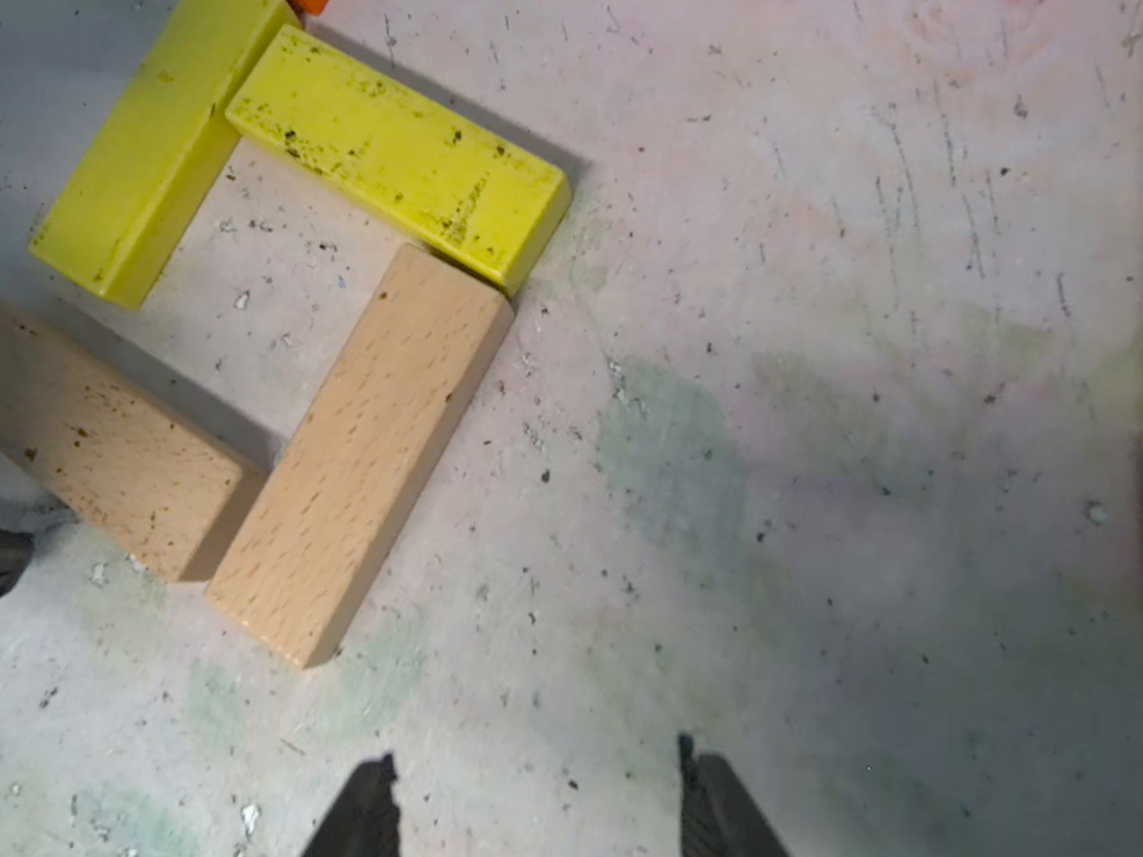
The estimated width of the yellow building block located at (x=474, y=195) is 3.0 centimeters.
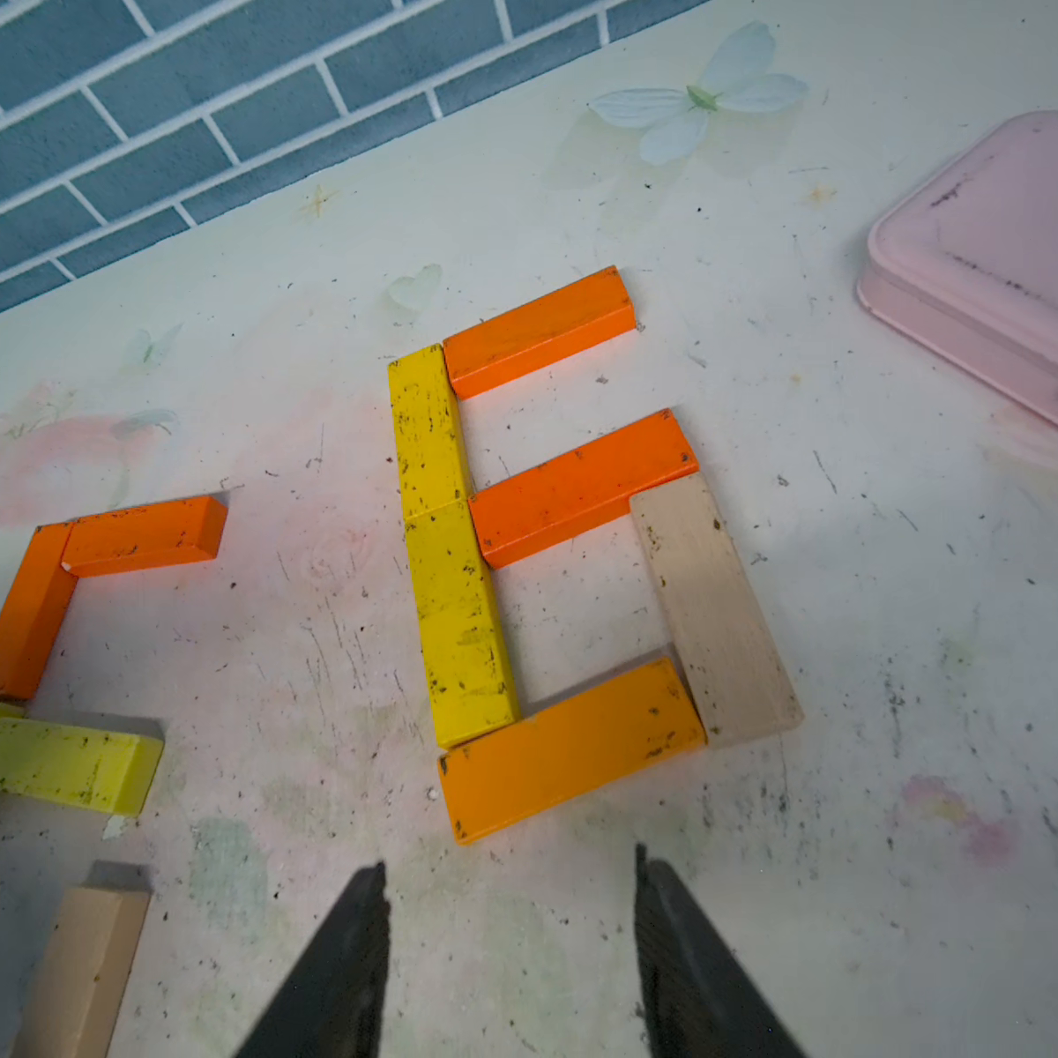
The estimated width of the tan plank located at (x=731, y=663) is 2.9 centimeters.
